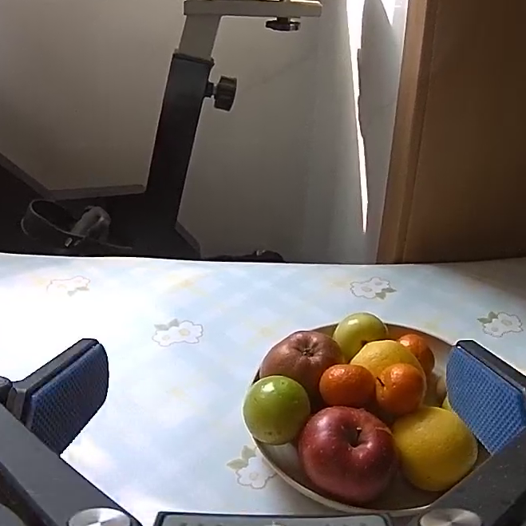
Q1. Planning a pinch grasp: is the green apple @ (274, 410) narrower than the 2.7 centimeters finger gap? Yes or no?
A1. No

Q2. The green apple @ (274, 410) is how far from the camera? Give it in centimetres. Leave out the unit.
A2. 36.7

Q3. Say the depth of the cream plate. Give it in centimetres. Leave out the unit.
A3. 35.7

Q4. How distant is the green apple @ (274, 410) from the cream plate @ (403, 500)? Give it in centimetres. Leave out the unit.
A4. 10.8

